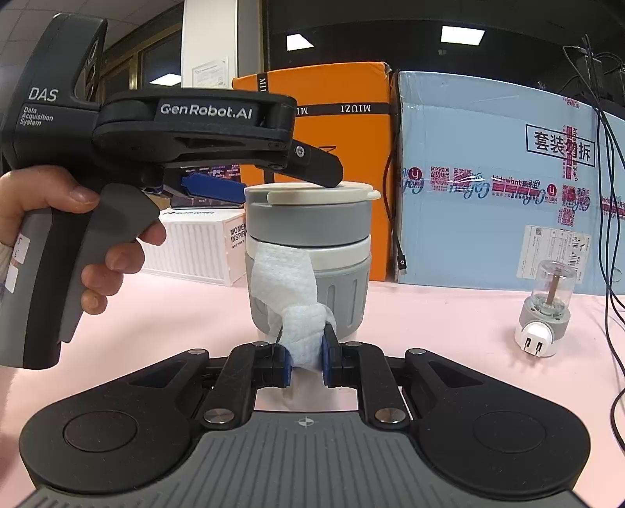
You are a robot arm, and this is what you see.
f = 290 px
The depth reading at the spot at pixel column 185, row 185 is 202 millimeters.
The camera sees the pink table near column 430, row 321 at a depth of 292 millimeters.
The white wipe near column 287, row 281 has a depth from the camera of 126 millimeters.
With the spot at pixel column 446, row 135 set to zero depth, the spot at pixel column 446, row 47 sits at 2400 millimeters.
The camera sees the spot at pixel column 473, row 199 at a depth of 315 millimeters.
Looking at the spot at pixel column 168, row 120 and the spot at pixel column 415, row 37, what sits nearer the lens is the spot at pixel column 168, row 120.
